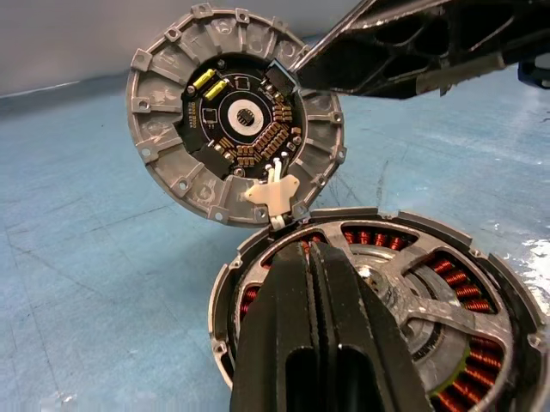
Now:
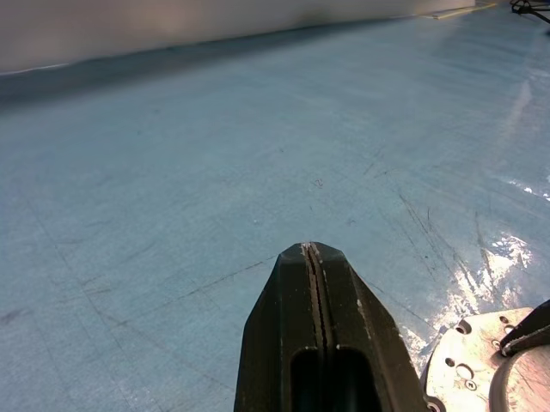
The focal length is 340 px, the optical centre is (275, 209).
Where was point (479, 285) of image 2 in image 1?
hidden
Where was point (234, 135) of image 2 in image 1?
hidden
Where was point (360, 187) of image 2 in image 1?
hidden
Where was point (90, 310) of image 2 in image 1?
[6, 244]
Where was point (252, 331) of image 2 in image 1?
on the gripper
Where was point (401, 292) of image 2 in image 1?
hidden
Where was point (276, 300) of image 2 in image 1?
on the gripper
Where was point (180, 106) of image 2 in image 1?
hidden
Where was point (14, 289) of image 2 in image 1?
out of view
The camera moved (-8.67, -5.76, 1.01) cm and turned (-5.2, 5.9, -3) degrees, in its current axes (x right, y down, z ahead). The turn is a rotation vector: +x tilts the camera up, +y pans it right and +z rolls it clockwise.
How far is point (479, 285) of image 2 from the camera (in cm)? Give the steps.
Match in image 1: hidden, so can't triangulate
Depth by eye ≈ 19.5 cm
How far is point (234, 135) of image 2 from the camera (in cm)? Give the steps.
Match in image 1: hidden, so can't triangulate
Depth by eye ≈ 32.4 cm
